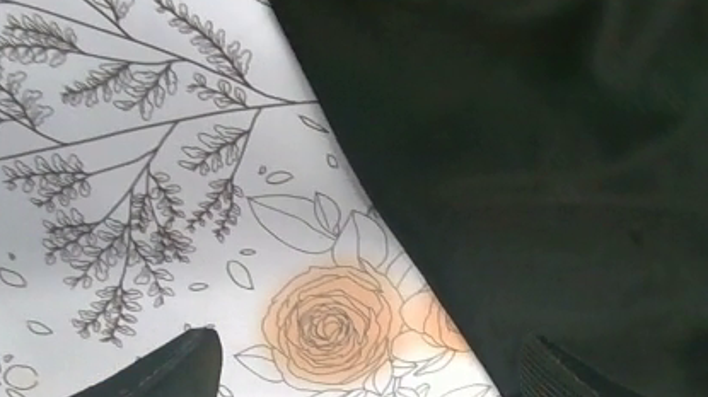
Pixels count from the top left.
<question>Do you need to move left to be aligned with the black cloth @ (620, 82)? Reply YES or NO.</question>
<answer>NO</answer>
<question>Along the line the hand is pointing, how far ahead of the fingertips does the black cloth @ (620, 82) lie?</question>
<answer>68 mm</answer>
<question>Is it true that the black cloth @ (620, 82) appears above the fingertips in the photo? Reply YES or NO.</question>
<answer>YES</answer>
